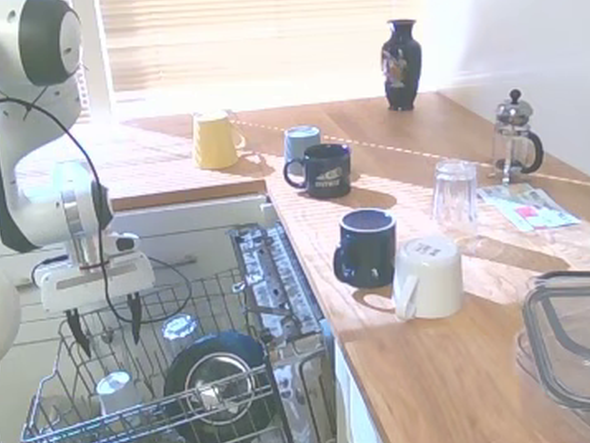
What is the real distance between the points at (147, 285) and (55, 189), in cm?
25.7
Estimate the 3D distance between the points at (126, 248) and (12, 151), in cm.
31.2
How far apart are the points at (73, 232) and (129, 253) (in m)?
0.149
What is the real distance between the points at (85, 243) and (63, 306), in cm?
12.0
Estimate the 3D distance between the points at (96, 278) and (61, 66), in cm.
53.5
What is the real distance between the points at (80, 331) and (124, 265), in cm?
14.0
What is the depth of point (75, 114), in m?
0.902
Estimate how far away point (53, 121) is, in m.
0.880
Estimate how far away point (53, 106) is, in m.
0.864
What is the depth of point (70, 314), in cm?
115.4
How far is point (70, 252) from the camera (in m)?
1.133
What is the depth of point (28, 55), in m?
0.694
